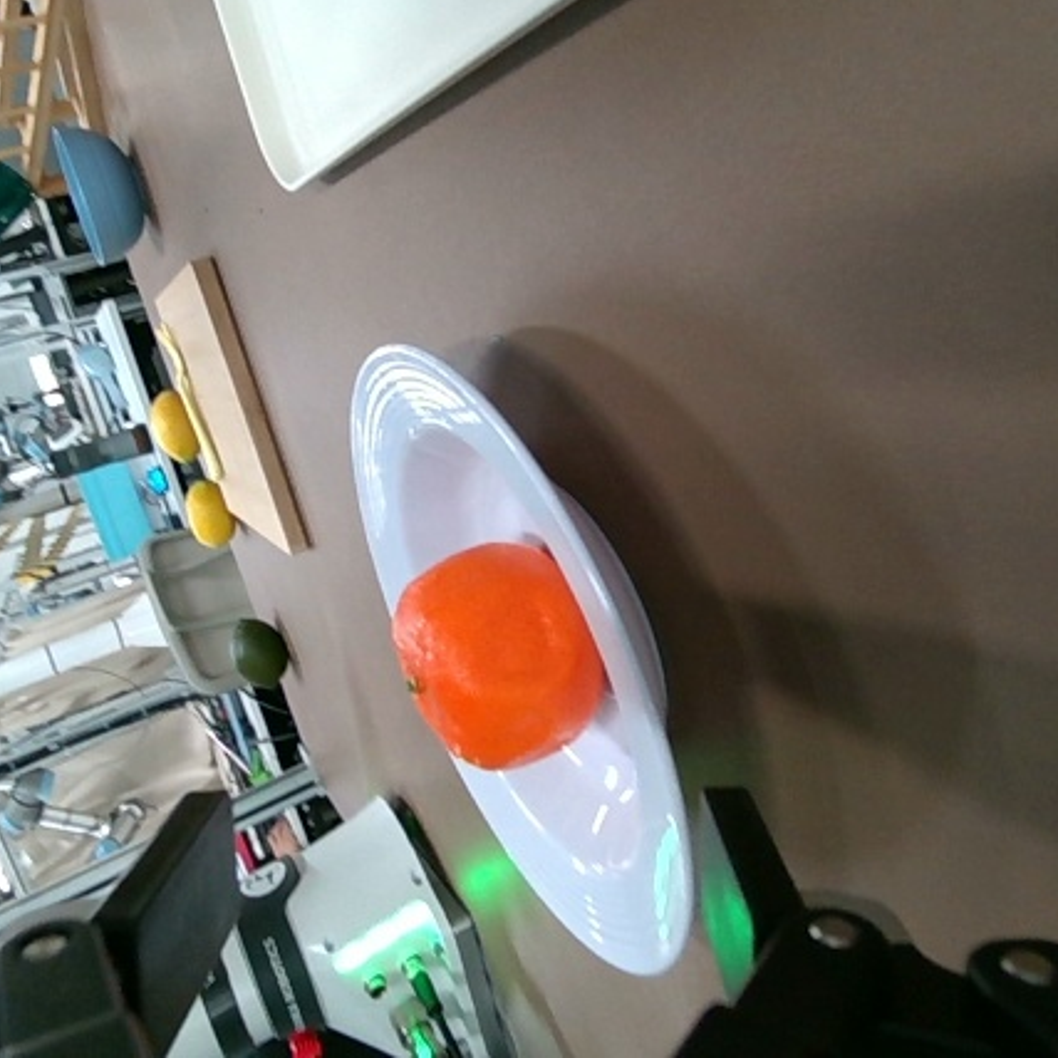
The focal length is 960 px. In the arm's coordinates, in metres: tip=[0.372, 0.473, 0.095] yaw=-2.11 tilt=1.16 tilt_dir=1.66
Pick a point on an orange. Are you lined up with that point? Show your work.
Orange: at (501, 660)
Where the gripper would land if lowered vertically: (871, 612)
Error right in the picture ≈ -0.087 m
Error up in the picture ≈ -0.081 m
Picture right, in the arm's axes = (cos(yaw), sin(yaw)) = (cos(-2.11), sin(-2.11)) = (-0.513, -0.858)
Picture up, in the arm's axes = (-sin(yaw), cos(yaw)) = (0.858, -0.513)
Move = error right × picture right + error up × picture up = -0.087 × (-0.513, -0.858) + (-0.081) × (0.858, -0.513) = (-0.025, 0.116) m
Goal = tip + move = (0.372, 0.473) + (-0.025, 0.116) = (0.347, 0.589) m
Distance to move = √((-0.025)² + 0.116²) = 0.119 m
Lined up (within 0.02 m)? 0.119 ≥ 0.02, so no
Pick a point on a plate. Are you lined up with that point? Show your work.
Plate: at (588, 821)
Where the gripper would land if lowered vertically: (871, 612)
Error right in the picture ≈ -0.066 m
Error up in the picture ≈ -0.160 m
Picture right, in the arm's axes = (cos(yaw), sin(yaw)) = (cos(-2.11), sin(-2.11)) = (-0.513, -0.858)
Picture up, in the arm's axes = (-sin(yaw), cos(yaw)) = (0.858, -0.513)
Move = error right × picture right + error up × picture up = -0.066 × (-0.513, -0.858) + (-0.160) × (0.858, -0.513) = (-0.103, 0.139) m
Goal = tip + move = (0.372, 0.473) + (-0.103, 0.139) = (0.269, 0.612) m
Distance to move = √((-0.103)² + 0.139²) = 0.173 m
Lined up (within 0.02 m)? 0.173 ≥ 0.02, so no
